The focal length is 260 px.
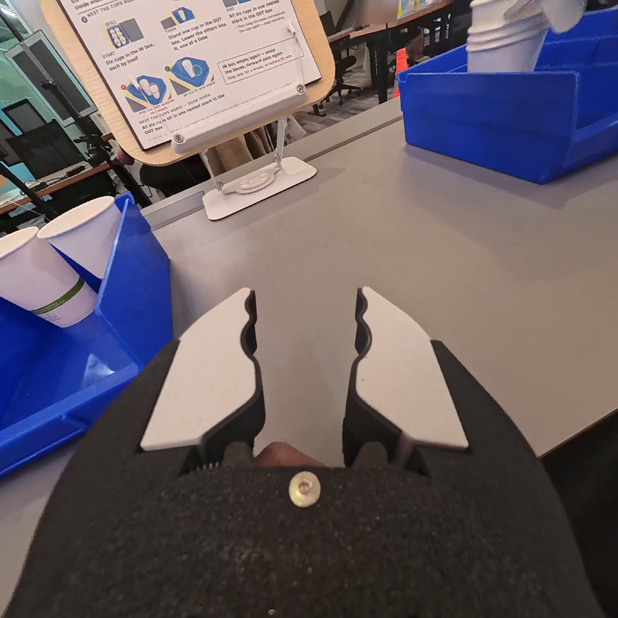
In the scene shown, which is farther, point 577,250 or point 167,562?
point 577,250

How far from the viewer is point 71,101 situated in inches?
53.07

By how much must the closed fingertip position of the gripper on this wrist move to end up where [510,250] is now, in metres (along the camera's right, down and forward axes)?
(0.188, -0.045, 0.098)

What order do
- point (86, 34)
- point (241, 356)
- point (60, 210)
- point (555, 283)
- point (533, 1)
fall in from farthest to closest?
1. point (60, 210)
2. point (86, 34)
3. point (533, 1)
4. point (555, 283)
5. point (241, 356)

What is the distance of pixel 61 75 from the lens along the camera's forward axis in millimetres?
1281

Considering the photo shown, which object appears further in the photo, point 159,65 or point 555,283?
point 159,65

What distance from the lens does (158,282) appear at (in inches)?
12.37

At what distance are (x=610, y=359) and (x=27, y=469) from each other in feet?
1.458

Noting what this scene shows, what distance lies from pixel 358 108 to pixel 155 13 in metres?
4.105

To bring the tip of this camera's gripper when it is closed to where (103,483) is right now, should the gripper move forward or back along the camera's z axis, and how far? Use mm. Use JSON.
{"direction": "back", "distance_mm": 90}

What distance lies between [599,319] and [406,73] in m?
0.451

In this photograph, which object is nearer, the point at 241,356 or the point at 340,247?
the point at 241,356

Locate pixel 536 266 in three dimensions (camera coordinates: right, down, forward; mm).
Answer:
(195, -36, 222)

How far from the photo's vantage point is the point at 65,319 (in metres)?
0.346

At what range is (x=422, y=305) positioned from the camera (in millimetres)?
226

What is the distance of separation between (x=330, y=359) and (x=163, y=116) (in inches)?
15.91

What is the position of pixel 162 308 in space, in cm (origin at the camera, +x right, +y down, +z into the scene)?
(-16.4, 0.0, 29.2)

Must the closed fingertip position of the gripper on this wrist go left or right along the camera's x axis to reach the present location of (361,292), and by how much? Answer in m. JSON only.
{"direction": "right", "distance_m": 0.025}

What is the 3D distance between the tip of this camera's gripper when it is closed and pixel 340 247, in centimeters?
18.9

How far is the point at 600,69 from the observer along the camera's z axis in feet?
1.122

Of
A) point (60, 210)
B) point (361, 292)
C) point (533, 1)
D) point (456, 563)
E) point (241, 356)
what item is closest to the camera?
point (456, 563)

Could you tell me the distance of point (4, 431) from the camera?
0.625ft

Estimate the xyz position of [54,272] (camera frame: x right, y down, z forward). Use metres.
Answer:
(-0.314, -0.045, 0.319)

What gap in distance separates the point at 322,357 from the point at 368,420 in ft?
0.494

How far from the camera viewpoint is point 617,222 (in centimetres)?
23.0

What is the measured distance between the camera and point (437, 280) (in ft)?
0.790

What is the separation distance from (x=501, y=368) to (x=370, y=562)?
18.1cm
